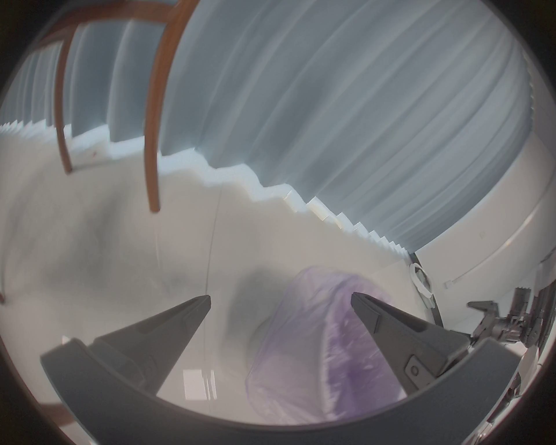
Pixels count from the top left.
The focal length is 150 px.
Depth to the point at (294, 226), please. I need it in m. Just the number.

0.603

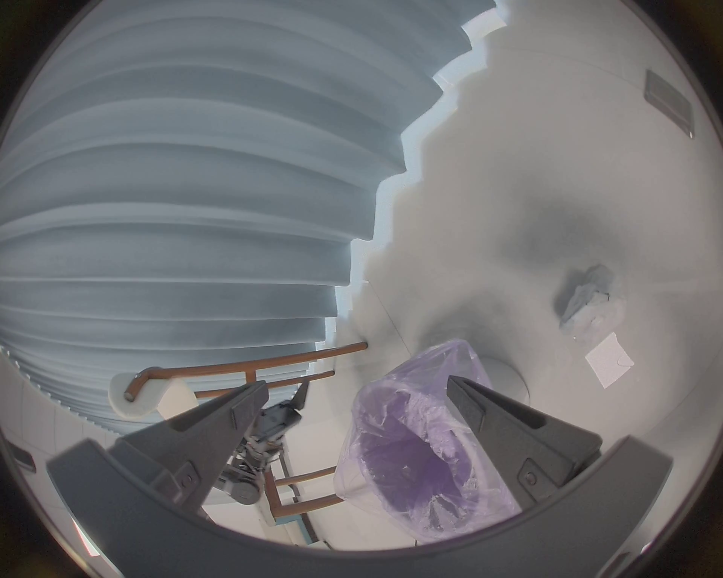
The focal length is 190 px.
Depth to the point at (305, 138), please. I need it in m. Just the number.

0.344

